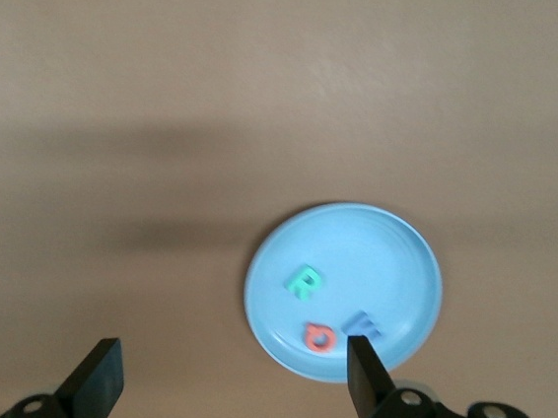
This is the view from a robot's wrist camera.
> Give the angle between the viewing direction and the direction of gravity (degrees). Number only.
15
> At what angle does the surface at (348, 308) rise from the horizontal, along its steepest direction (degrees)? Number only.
2
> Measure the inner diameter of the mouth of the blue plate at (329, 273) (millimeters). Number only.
188
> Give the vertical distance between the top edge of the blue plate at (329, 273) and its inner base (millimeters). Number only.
21
